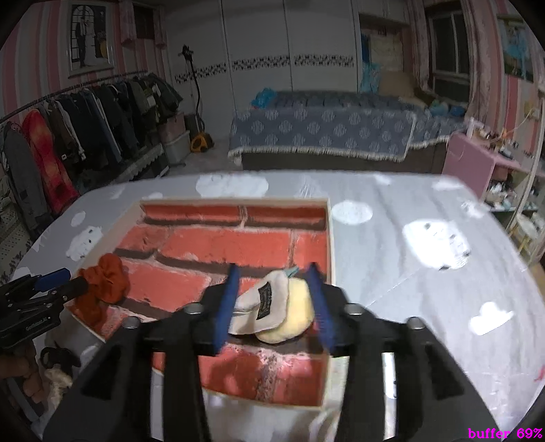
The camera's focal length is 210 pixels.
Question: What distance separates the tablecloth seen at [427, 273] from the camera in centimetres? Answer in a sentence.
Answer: The camera's distance to the tablecloth seen at [427, 273] comes out to 19.1cm.

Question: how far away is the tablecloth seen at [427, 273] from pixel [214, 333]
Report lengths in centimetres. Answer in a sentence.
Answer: Between pixel [214, 333] and the tablecloth seen at [427, 273], the distance is 23.3cm.

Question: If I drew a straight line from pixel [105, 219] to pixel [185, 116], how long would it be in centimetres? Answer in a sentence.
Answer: In the real scene, pixel [105, 219] and pixel [185, 116] are separated by 301.5cm, point to point.

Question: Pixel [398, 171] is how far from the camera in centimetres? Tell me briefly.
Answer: Pixel [398, 171] lies at roughly 137.0cm from the camera.

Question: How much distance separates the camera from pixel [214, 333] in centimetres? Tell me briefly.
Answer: The photo places pixel [214, 333] at a depth of 6.7cm.

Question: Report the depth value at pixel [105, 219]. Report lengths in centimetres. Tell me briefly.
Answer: In this image, the depth of pixel [105, 219] is roughly 35.2cm.

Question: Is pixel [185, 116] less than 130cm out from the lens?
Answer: no

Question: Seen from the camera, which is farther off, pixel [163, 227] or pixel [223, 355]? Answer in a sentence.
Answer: Ranking pixel [163, 227] and pixel [223, 355] by depth, the farther comes out as pixel [163, 227].

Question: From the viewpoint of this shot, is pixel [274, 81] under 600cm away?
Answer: yes

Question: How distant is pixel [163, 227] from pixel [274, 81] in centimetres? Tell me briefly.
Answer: Measured in 3D, the distance from pixel [274, 81] to pixel [163, 227] is 318.9cm.

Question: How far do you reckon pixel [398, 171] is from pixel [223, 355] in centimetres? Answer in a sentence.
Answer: In the real scene, pixel [398, 171] and pixel [223, 355] are separated by 163.8cm, point to point.

